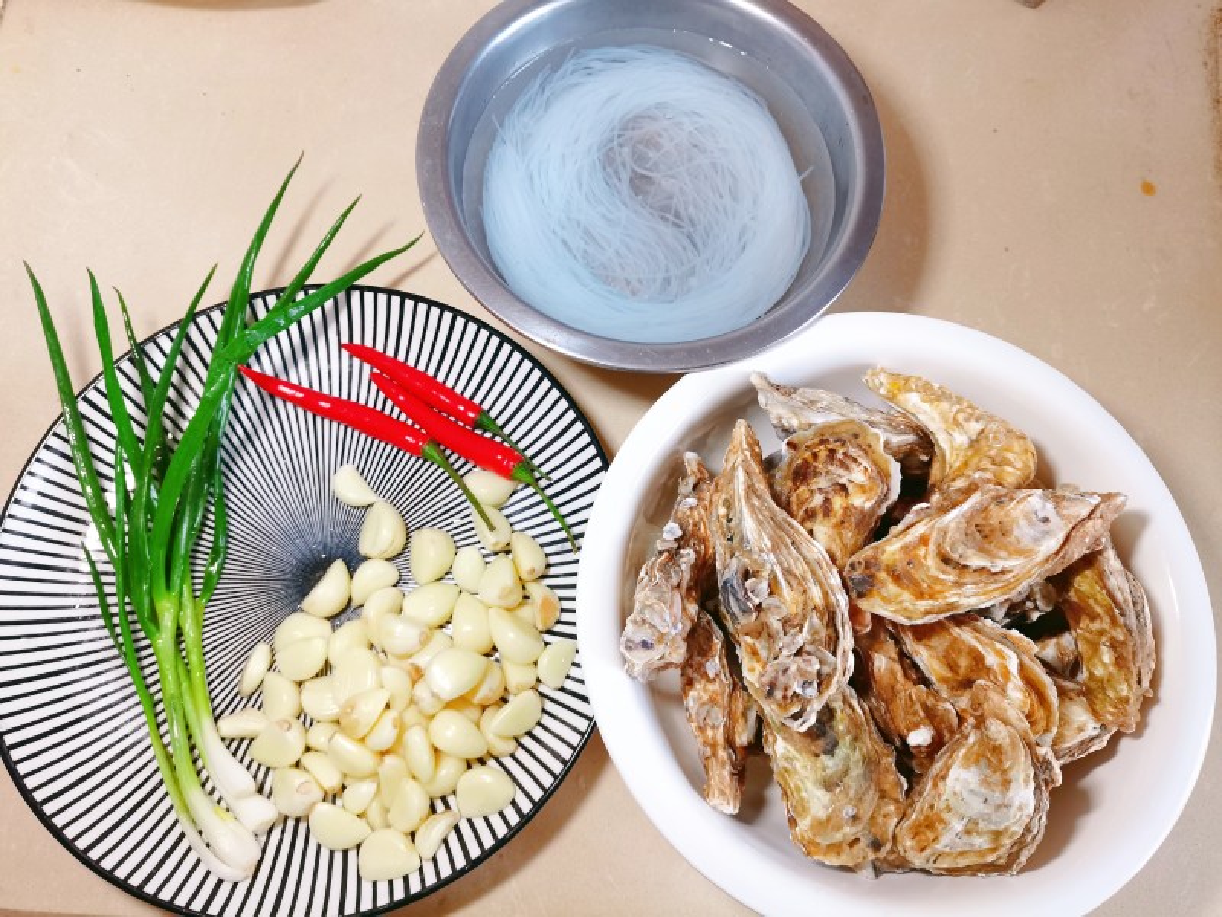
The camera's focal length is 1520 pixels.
Between the oyster near (778,592) and the red chili pepper near (364,425), the one that comes first in depth is the oyster.
Looking at the point at (1175,783) and the bundle of vermicelli, the camera sits closer to the point at (1175,783).
The green onion near (173,538) lies at roughly 619 mm from the camera.
The point at (1092,78) appears at a camera distance of 706 mm.
Measured from the camera, the point at (127,243) is 681 mm away.
From the look of it, the point at (266,599) is 639 mm from the camera.
